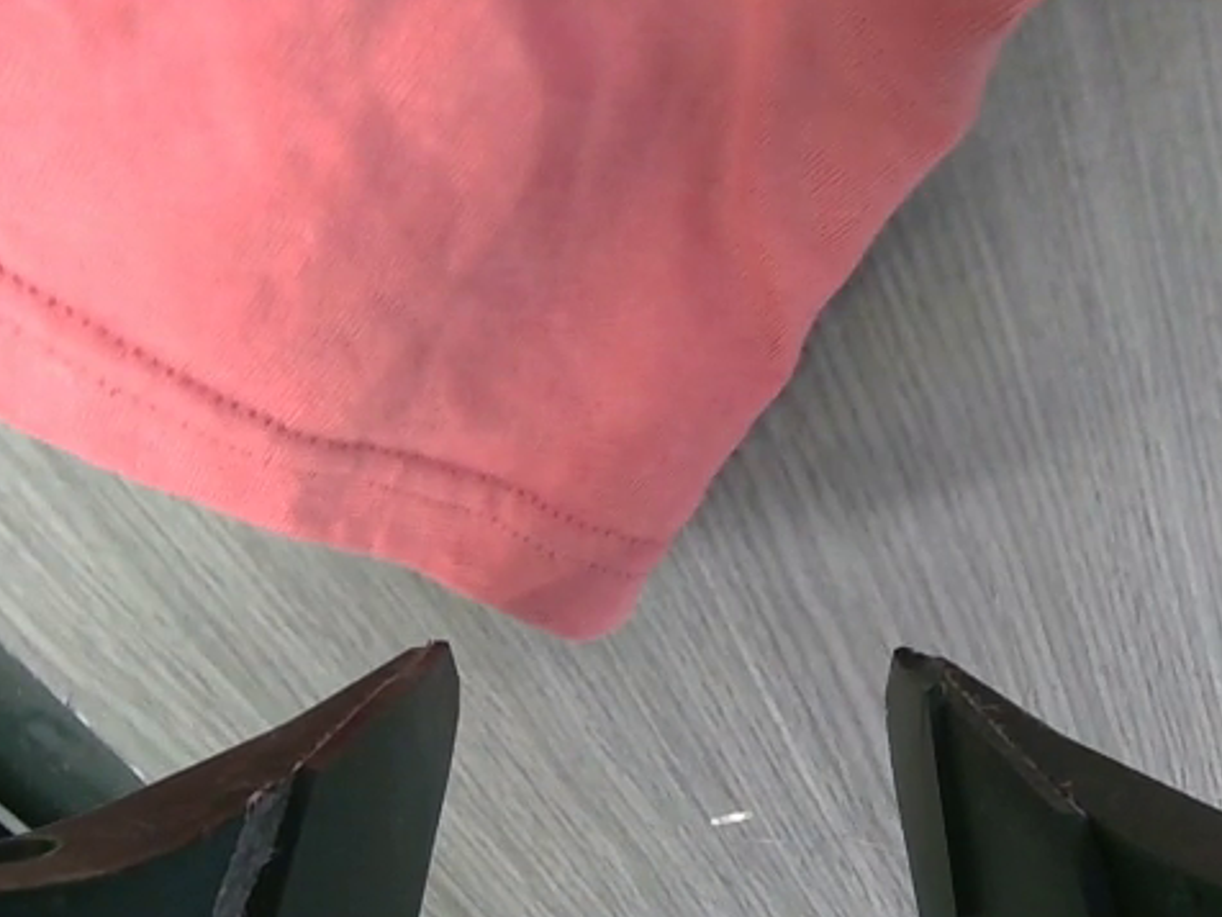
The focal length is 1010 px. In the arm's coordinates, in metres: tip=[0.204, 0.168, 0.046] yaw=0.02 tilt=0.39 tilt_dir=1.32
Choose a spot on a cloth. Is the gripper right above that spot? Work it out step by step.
Cloth: pixel (409, 245)
Spot straight below the gripper: (665, 552)
Error right in the picture ≈ -0.033 m
Error up in the picture ≈ 0.060 m
Picture right, in the arm's axes = (cos(yaw), sin(yaw)) = (cos(0.02), sin(0.02)) = (1.000, 0.020)
Picture up, in the arm's axes = (-sin(yaw), cos(yaw)) = (-0.020, 1.000)
Move = error right × picture right + error up × picture up = -0.033 × (1.000, 0.020) + 0.060 × (-0.020, 1.000) = (-0.034, 0.059) m
Target = tip + move = (0.204, 0.168) + (-0.034, 0.059) = (0.170, 0.227) m
Length of the move = √((-0.034)² + 0.059²) = 0.068 m
Lined up (within 0.02 m)? 0.068 ≥ 0.02, so no
